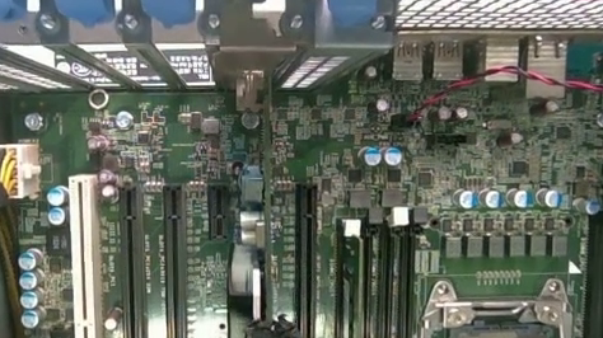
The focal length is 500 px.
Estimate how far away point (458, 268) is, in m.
0.241
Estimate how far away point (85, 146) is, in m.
0.232
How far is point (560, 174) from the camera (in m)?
0.239
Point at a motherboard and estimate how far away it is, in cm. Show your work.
Position in the image: (417, 231)
Edge pixels: (19, 223), (586, 246)
Apparent size = sqrt((586 - 19)**2 + (246 - 223)**2) = 567 px
Actual size ~ 27.3 cm
Distance = focal length * actual size / apparent size = 500 * 27.3 / 567 = 24.1 cm
